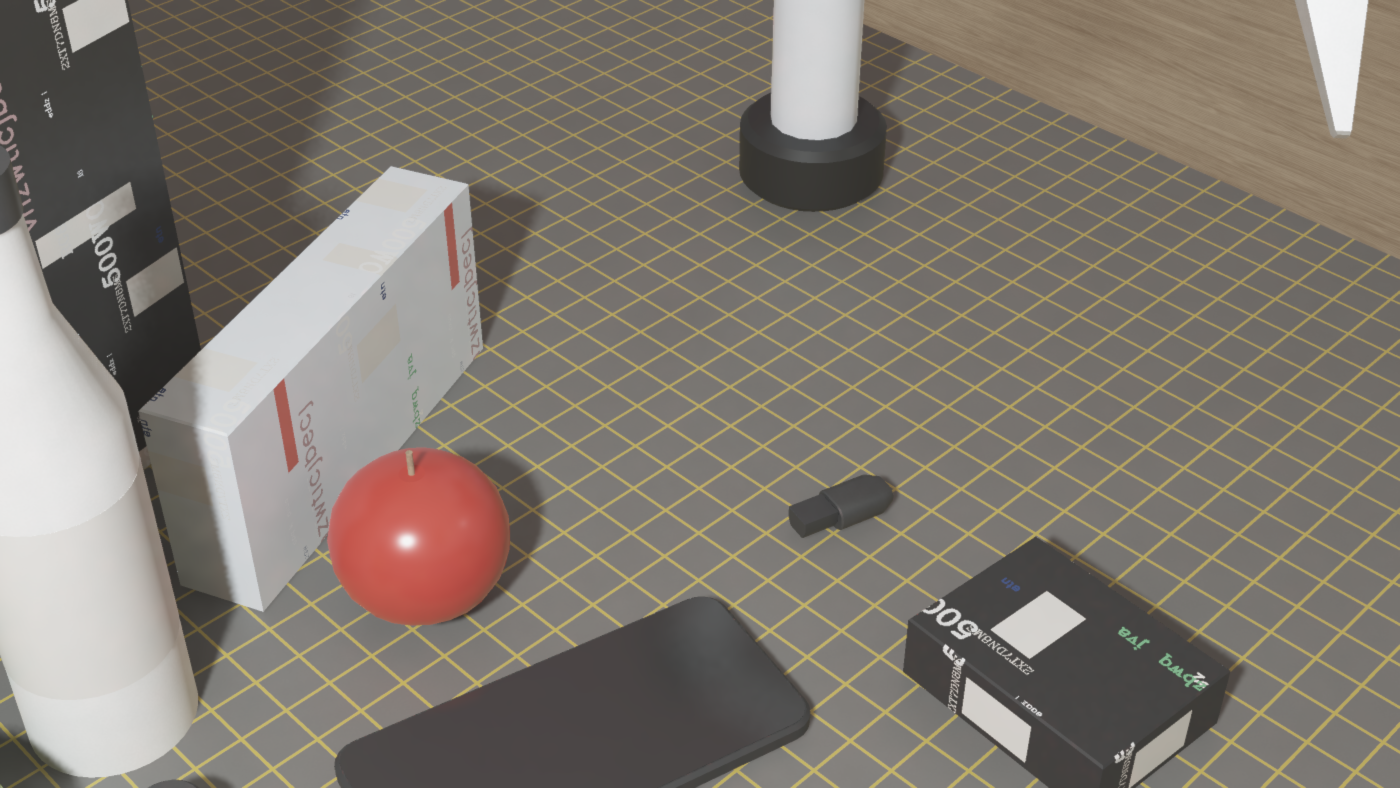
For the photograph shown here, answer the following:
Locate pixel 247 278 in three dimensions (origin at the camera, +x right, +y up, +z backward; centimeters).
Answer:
(-21.7, 5.5, -88.7)

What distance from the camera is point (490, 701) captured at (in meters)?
0.665

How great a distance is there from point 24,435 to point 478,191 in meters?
0.416

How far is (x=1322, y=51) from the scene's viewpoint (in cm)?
58.3

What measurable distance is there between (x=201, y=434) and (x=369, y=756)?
5.10 inches

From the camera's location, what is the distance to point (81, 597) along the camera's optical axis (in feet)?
1.959

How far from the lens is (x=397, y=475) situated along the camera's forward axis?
67.9 centimetres

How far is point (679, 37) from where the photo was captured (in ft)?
3.542

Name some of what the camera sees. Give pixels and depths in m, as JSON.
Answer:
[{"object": "plug", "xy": [841, 505], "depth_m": 0.741}, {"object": "phone", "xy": [600, 715], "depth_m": 0.660}]

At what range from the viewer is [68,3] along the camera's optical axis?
658 millimetres

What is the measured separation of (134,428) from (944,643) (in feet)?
1.132

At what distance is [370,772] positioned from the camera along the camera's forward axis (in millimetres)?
639

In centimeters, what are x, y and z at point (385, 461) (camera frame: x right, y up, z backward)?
(-11.7, -2.5, -68.8)

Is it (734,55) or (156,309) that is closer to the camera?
(156,309)

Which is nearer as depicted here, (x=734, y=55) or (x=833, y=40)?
(x=833, y=40)

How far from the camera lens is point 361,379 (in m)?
0.740

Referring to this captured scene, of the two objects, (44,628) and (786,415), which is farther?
(786,415)

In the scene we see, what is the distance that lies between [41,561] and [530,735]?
17.7cm
